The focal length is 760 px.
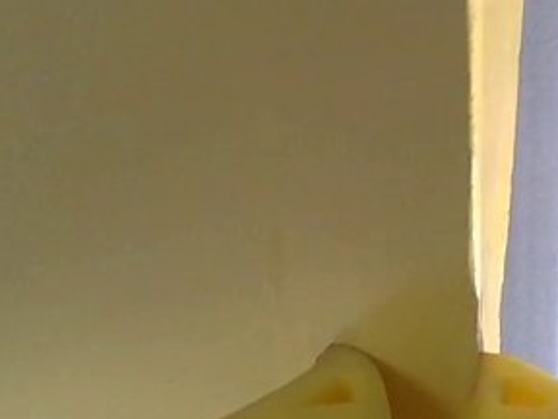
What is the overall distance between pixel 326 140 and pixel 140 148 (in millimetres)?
23

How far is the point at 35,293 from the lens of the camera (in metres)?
0.11

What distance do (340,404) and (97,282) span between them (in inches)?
1.43

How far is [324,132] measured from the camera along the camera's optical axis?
0.07 m

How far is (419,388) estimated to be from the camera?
3.33 inches

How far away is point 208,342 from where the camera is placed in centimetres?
9.6

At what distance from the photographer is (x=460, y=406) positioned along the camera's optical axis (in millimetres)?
79

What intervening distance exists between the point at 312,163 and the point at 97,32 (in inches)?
1.08

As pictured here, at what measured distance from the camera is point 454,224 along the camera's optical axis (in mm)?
73

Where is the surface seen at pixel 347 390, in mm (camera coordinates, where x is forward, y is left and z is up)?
(84, -8, -19)

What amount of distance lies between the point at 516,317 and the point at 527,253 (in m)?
0.01

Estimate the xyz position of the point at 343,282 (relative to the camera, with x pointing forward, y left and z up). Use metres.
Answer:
(0.082, -0.007, -0.008)

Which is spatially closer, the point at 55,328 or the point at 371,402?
the point at 371,402

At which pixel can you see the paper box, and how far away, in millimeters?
(130, 39), 82 millimeters

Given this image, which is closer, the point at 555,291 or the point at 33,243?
the point at 33,243

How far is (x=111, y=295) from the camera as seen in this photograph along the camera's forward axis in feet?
0.33

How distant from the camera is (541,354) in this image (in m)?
0.15

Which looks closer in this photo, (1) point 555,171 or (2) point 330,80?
(2) point 330,80
